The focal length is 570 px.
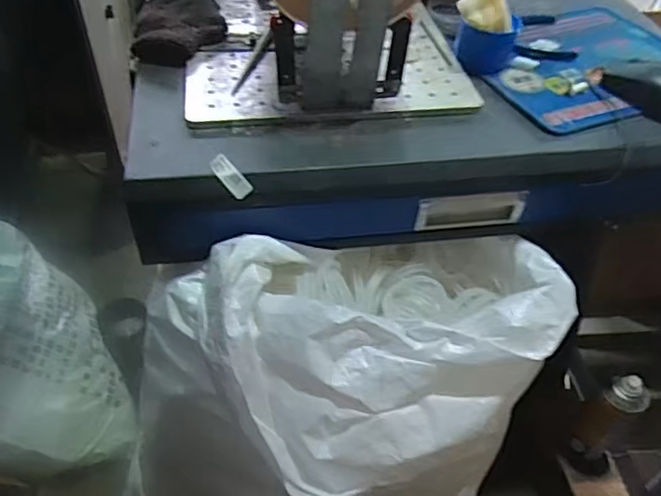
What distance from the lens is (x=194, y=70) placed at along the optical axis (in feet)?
1.95

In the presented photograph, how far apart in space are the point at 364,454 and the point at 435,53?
431 mm

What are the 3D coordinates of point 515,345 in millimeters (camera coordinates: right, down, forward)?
(161, 85, 506)

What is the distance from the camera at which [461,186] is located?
55.6 centimetres

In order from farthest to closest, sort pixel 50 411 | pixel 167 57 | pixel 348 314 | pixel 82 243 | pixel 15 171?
pixel 82 243
pixel 15 171
pixel 50 411
pixel 167 57
pixel 348 314

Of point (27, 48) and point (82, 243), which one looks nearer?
point (27, 48)

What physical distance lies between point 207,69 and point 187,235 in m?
0.19

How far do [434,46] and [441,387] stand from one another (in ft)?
1.26

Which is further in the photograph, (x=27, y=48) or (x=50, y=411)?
(x=27, y=48)

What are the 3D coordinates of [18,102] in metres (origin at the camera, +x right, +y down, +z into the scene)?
(-0.768, -0.359, 1.377)

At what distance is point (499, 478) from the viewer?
0.93 m

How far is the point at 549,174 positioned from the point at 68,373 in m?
0.74

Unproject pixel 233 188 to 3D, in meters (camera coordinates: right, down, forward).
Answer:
(-0.085, -0.052, 0.497)

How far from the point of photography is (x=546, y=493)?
93.1 centimetres

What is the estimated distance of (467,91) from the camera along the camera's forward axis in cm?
59.0

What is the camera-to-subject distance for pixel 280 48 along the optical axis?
0.52 metres

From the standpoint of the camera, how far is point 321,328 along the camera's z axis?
47.3cm

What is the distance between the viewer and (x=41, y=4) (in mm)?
1487

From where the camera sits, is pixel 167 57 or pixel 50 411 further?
pixel 50 411

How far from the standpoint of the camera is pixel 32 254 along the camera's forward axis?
3.033 ft

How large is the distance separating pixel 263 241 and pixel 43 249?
1204mm

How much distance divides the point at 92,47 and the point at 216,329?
0.84 metres

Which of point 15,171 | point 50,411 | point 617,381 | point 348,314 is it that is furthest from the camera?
point 15,171
